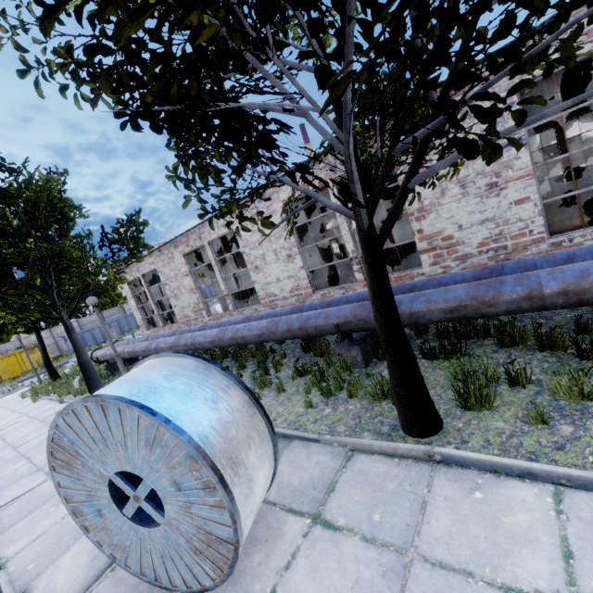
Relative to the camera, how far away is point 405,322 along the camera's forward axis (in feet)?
17.1

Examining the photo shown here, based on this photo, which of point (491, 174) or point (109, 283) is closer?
point (491, 174)

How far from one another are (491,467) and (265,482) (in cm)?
221

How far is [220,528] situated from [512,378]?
154 inches

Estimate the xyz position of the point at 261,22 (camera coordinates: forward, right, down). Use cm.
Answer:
(205, -24, -190)

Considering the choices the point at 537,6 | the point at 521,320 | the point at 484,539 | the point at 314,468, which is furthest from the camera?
the point at 521,320

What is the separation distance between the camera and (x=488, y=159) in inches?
114

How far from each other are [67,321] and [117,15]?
1074cm

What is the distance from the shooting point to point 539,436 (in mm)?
3113

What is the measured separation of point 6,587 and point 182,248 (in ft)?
38.5

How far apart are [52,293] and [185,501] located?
9890 mm

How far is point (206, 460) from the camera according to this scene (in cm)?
225

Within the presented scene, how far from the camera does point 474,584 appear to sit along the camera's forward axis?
2127mm

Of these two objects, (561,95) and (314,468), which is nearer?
(314,468)

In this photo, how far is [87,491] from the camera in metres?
2.86

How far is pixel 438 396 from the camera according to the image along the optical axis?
433 centimetres

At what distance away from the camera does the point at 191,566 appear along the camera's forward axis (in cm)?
267

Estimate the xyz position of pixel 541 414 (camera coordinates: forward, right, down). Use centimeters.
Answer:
(321, 265, 128)

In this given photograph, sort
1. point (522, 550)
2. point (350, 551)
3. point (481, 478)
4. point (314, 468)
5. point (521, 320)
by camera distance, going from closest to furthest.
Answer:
point (522, 550) < point (350, 551) < point (481, 478) < point (314, 468) < point (521, 320)

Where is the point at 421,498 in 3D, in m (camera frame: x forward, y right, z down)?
(2.90, 1.22, 1.97)

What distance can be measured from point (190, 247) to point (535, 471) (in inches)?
516

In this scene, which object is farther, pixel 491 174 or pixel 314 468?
pixel 491 174

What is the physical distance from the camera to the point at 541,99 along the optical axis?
2.36 metres
